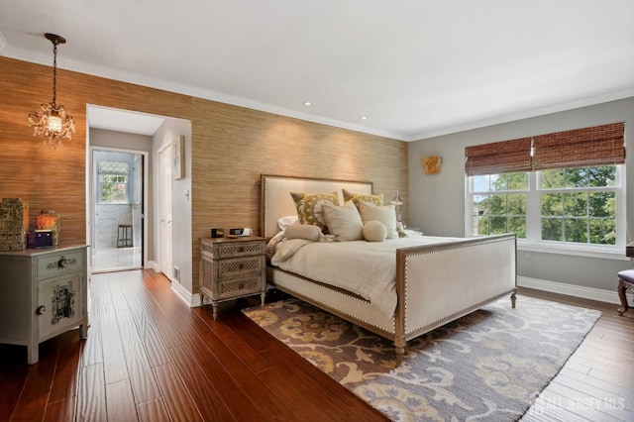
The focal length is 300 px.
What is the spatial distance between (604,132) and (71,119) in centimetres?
572

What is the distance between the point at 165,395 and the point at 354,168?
155 inches

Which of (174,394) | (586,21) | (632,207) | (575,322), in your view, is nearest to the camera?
(174,394)

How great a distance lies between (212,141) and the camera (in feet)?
11.4

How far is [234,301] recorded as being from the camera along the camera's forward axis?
142 inches

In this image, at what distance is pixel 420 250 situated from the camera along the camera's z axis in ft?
7.20

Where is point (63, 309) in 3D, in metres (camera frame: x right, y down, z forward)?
(-2.01, 0.78, 2.36)

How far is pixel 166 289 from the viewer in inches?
157

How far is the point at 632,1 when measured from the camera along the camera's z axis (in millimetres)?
1932

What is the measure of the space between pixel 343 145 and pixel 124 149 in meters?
3.72

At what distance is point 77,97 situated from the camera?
9.20ft

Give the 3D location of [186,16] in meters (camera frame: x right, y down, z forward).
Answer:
(-0.92, -1.37, 2.09)

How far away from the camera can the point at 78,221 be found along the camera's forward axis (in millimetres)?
2795

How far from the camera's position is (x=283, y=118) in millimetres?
4098

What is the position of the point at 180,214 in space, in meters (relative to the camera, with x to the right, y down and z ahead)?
(-1.73, 0.04, 3.77)

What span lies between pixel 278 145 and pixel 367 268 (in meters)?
2.38

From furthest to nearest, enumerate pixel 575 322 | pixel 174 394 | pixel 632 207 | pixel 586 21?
pixel 632 207, pixel 575 322, pixel 586 21, pixel 174 394

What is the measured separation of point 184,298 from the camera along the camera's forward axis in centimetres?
354

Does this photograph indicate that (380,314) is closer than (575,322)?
Yes

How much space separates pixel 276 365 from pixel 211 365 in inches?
18.4

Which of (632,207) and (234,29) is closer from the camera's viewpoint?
(234,29)

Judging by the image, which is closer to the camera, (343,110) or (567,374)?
(567,374)

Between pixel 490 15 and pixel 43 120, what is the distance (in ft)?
11.8
